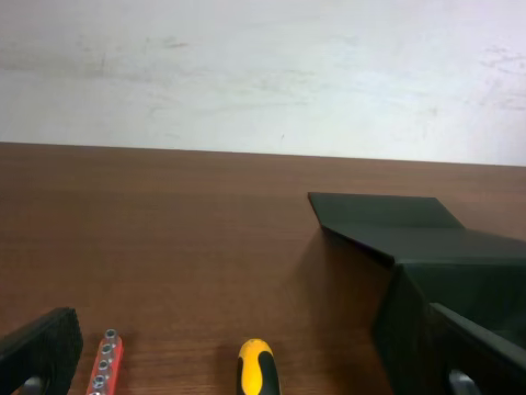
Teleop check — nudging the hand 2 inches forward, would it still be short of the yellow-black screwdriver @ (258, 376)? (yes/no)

yes

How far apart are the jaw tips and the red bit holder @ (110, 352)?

~20.4 centimeters

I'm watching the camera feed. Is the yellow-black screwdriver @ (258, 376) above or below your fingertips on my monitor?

below

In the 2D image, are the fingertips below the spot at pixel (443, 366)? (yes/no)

no

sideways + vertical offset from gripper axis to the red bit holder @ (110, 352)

left: 10.1 centimeters / down: 13.9 centimeters

